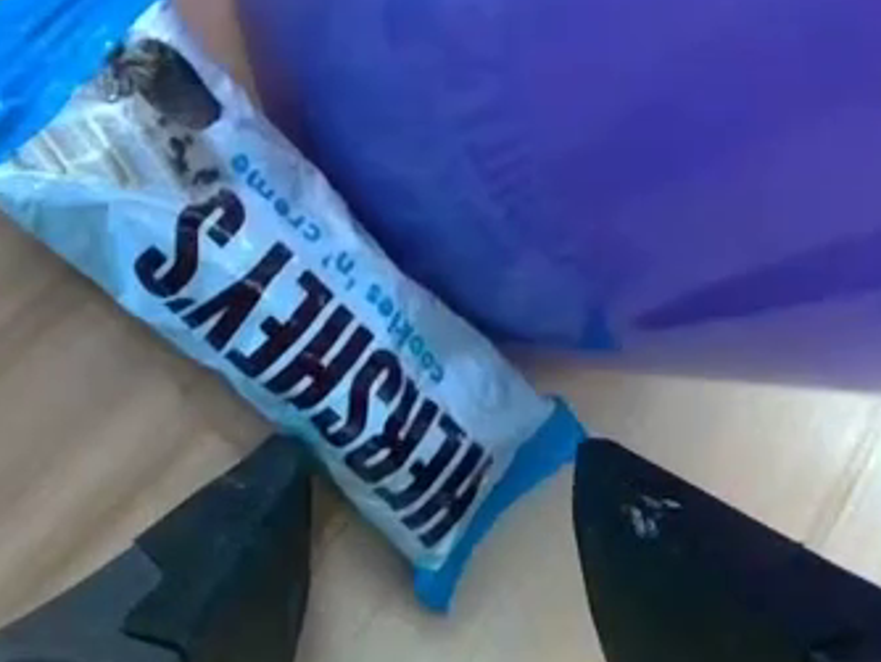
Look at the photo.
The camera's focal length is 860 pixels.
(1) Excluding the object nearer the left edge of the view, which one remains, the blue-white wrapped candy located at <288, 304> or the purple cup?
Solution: The purple cup.
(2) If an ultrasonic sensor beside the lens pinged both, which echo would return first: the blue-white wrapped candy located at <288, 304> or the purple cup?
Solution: The purple cup.
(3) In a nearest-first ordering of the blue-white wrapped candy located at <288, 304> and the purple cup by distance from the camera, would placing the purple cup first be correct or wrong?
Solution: Correct.
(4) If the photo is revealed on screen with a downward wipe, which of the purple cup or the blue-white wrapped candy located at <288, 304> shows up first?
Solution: The purple cup.
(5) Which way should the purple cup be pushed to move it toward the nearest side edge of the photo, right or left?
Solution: Right.
